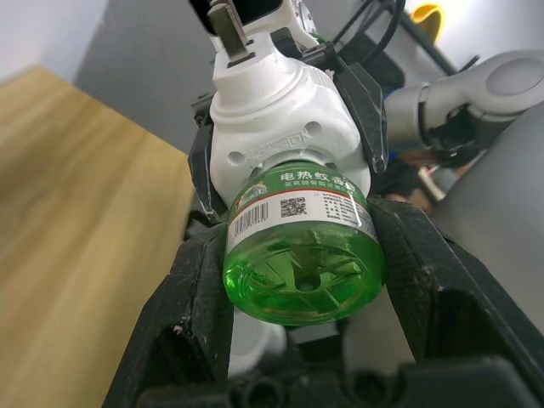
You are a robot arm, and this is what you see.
the bottle span across (cm):
3.7
the bottle range from camera (cm):
7.6
